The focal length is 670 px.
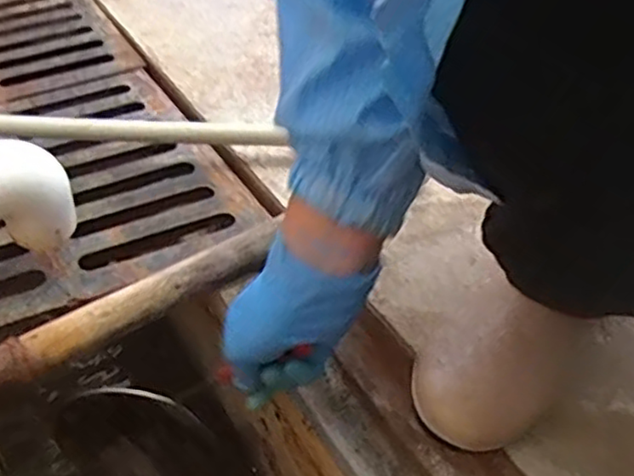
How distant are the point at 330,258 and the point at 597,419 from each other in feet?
0.739

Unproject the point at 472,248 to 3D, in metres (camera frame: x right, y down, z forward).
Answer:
(0.123, 0.011, 0.618)

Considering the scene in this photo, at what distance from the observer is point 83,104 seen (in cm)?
77.3

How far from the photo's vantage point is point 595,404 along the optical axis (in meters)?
0.504

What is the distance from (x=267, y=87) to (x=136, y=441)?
1.419ft

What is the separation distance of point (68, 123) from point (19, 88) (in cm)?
18.8

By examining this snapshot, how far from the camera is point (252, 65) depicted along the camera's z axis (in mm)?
841

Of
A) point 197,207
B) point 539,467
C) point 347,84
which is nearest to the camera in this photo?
point 347,84

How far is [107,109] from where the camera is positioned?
770 millimetres

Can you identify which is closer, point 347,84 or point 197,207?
point 347,84

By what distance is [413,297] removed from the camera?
0.568m

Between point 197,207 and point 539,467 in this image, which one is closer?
point 539,467

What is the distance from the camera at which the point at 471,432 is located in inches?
17.70

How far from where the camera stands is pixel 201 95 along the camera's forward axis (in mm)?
790

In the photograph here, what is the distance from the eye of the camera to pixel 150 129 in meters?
0.667

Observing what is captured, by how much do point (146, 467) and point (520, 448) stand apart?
40.3cm

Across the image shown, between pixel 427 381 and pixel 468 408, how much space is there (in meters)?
0.032

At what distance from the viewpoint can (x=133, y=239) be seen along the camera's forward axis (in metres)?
0.599

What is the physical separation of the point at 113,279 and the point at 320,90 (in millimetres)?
274

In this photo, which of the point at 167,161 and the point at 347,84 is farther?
the point at 167,161

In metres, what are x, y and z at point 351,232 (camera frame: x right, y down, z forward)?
(0.016, -0.003, 0.399)

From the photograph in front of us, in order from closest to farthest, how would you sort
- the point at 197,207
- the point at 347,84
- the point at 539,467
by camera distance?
1. the point at 347,84
2. the point at 539,467
3. the point at 197,207

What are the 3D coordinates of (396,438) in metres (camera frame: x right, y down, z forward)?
(0.055, 0.149, 0.516)
